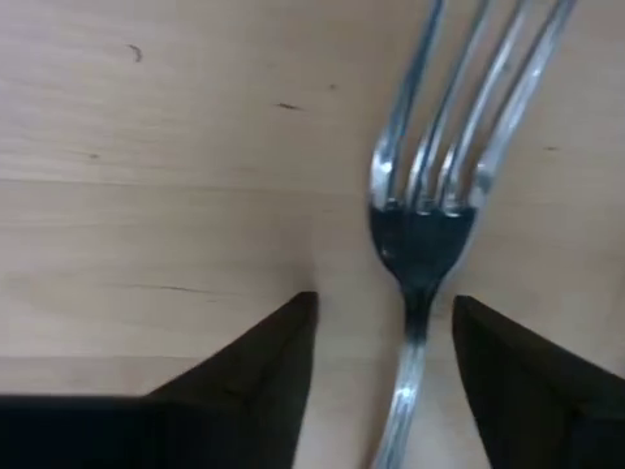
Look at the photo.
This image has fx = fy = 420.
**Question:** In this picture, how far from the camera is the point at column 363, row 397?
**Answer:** 4.8 in.

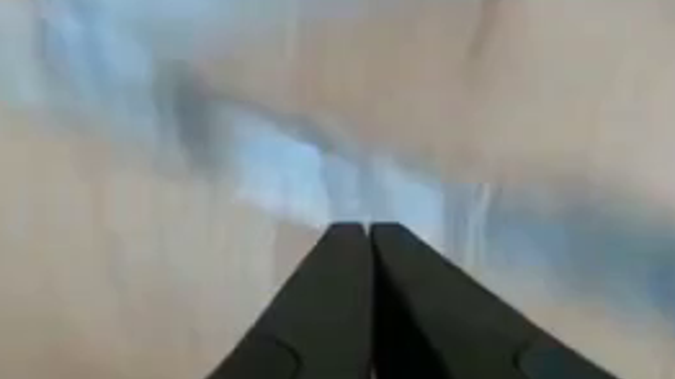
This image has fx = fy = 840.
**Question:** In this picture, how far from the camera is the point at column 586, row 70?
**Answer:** 6.8 in.

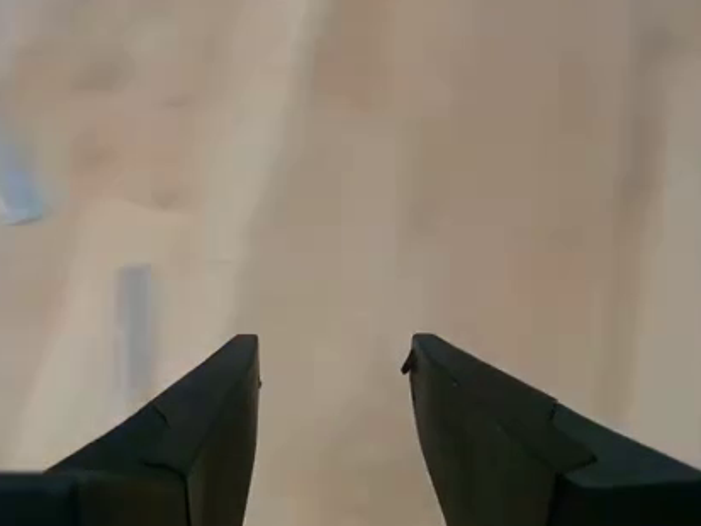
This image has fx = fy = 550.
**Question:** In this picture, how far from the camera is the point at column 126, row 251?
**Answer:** 11.7 in.

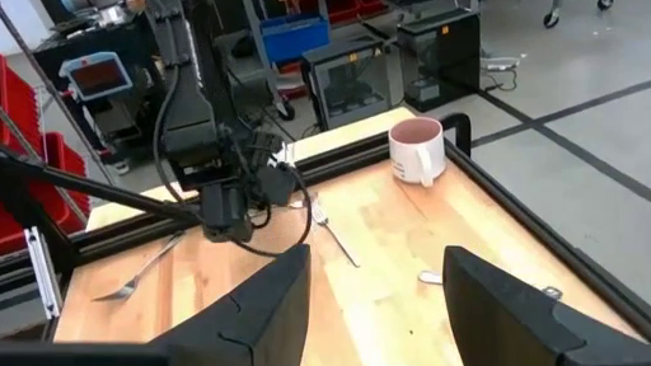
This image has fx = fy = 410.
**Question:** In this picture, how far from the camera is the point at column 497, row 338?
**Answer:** 3.0 in.

